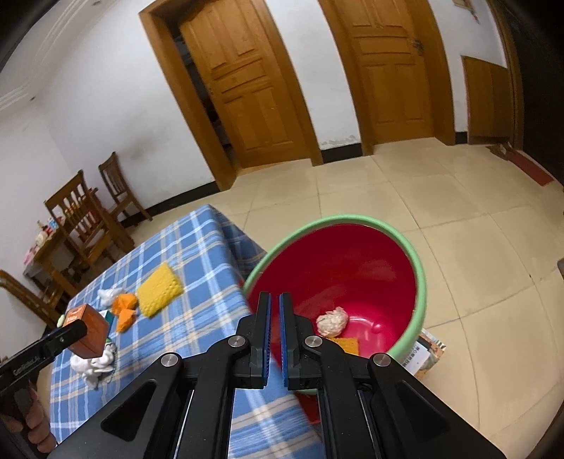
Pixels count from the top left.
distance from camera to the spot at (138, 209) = 86.2 in
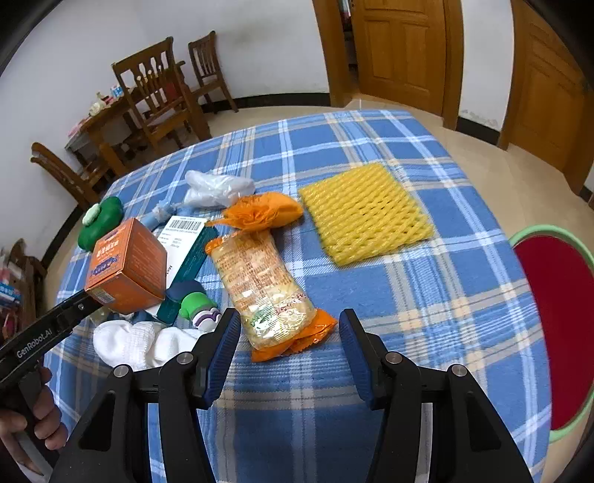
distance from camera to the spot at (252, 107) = 74.4 in
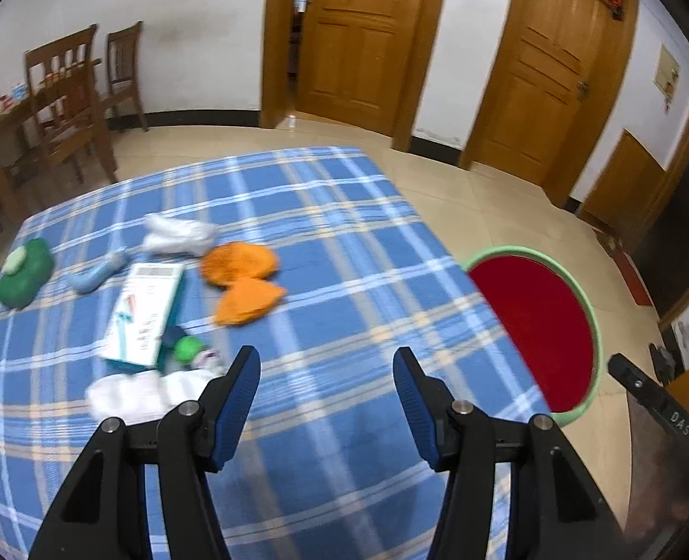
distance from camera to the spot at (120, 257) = 7.9 in
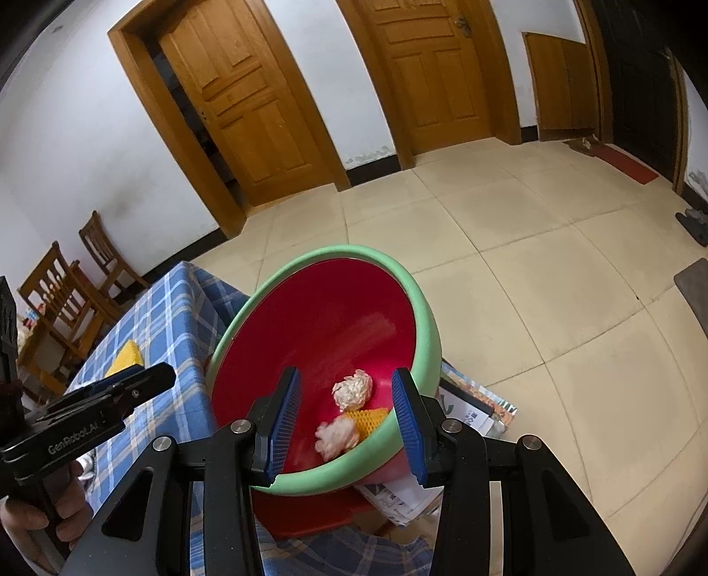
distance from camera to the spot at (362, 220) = 54.2 in
